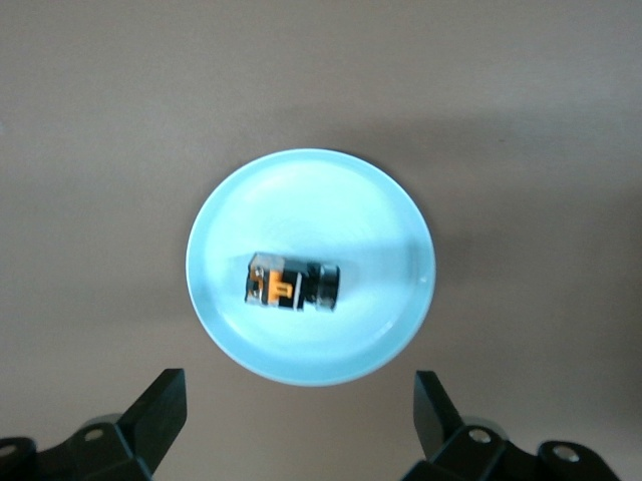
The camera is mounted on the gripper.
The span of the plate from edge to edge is 186 mm.
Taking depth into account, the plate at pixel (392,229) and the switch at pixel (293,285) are 85 mm apart.
